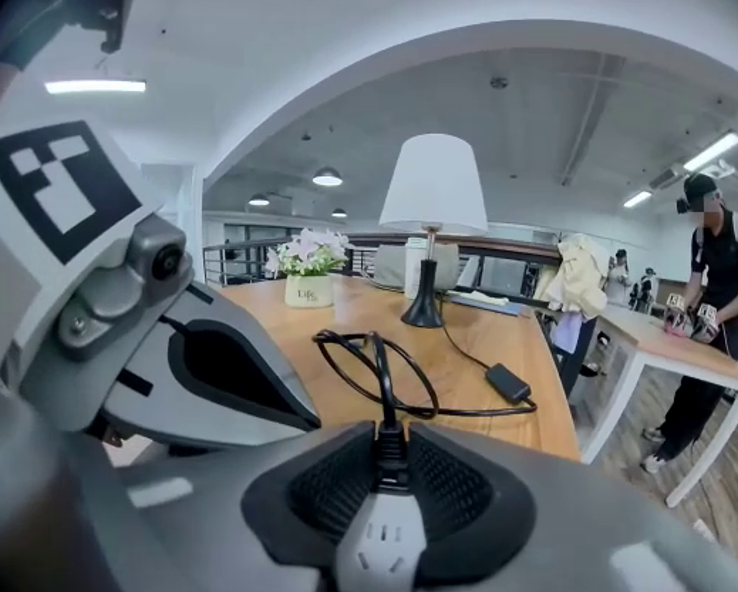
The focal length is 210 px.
Q1. the camera and the spot at pixel (583, 352) more than 10 inches apart?
A1. Yes.

Q2. The spot at pixel (572, 281) nearer to the lens than the spot at pixel (344, 148)?
A2. Yes.

Q3. Give the depth of the spot at pixel (572, 215) relative to the camera.
A3. 141.3 inches.

Q4. What distance separates the spot at pixel (266, 137) from the camera?
A4. 75.0 inches.

Q5. Compared with the spot at pixel (347, 373), is the spot at pixel (269, 319) farther from the camera?
A5. Yes.

